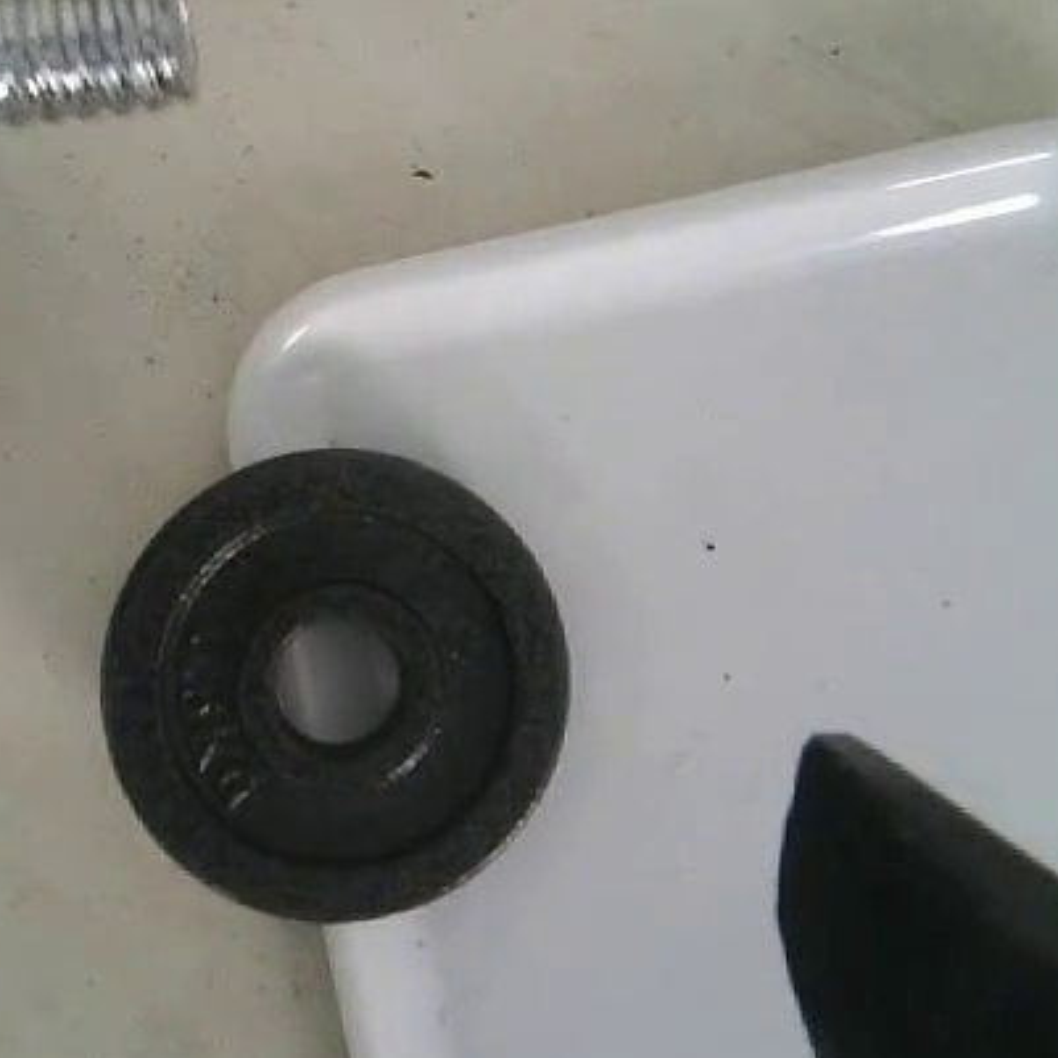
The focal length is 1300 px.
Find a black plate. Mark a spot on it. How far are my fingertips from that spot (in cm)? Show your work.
Where the fingertips would meet: at (370, 836), depth ~ 12.0 cm
Black plate: at (333, 684), depth ~ 25.9 cm
Forward = object depth - fingertip depth = 25.9 - 12.0 = 13.9 cm
Right of the fingertips ~ -0.8 cm
Down from the fingertips ~ 0.7 cm
Total distance = sqrt(forward**2 + right**2 + down**2) = sqrt(13.9**2 + (-0.8)**2 + 0.7**2) = 13.9 cm
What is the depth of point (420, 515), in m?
0.253
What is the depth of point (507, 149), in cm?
26.9
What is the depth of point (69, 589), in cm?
27.8
